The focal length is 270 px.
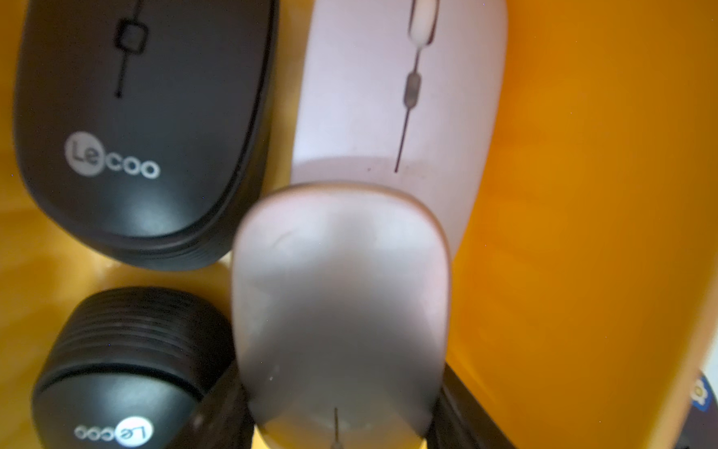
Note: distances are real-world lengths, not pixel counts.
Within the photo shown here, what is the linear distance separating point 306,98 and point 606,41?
0.232 ft

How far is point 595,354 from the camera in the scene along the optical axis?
66 mm

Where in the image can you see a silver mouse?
(339,304)

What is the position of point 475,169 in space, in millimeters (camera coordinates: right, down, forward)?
(34, -15, 81)

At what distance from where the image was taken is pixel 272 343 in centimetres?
7.3

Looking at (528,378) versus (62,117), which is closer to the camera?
(62,117)

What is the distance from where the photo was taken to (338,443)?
0.077 metres

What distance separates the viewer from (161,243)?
7.0cm

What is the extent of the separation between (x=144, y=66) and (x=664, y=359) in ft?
0.409

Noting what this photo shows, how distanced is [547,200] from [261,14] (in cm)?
8.9

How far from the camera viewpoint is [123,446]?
0.079m

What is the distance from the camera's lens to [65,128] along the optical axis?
2.36 inches

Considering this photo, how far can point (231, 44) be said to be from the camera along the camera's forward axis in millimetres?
67

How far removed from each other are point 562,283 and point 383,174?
5.3cm

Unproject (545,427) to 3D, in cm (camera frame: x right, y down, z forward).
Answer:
(5.1, 5.2, 7.8)

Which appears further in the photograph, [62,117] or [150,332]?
[150,332]

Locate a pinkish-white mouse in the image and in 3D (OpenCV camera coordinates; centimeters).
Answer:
(398,81), at (1.0, -3.6, 7.2)

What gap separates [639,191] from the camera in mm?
59
